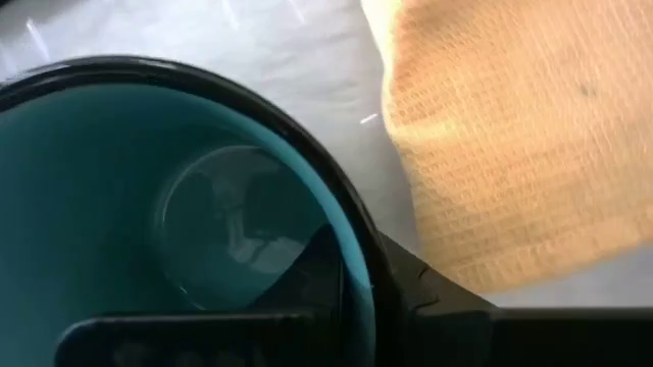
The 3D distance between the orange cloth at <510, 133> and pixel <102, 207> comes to 0.15 m.
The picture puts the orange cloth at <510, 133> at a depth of 0.12 m.
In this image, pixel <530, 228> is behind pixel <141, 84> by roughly 0.04 m.
